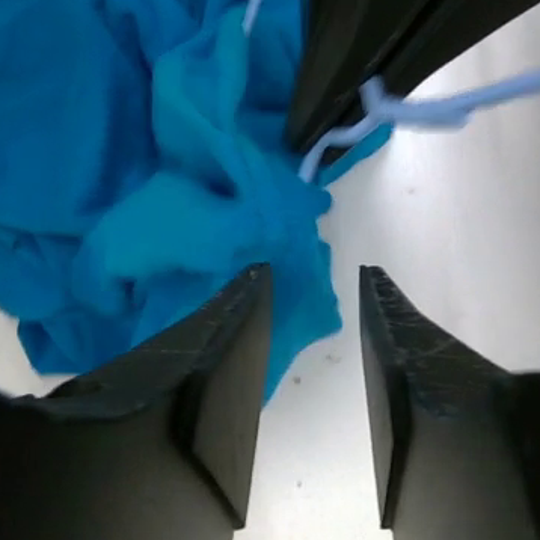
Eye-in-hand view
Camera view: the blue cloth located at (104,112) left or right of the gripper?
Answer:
left
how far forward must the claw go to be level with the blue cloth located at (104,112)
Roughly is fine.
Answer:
17 centimeters
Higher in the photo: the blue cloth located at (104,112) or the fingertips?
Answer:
the blue cloth located at (104,112)
